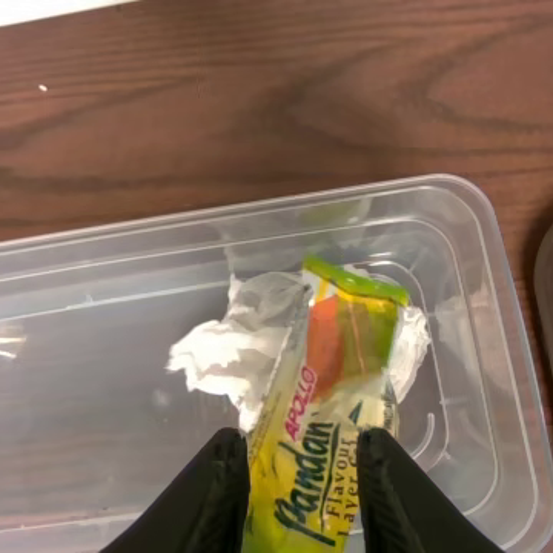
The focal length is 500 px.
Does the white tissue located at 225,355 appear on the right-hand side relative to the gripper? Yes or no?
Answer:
No.
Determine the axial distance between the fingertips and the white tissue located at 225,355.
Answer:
Around 5.2 in.
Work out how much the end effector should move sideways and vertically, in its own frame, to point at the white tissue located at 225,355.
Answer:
Left by 1.4 in, down by 2.8 in.
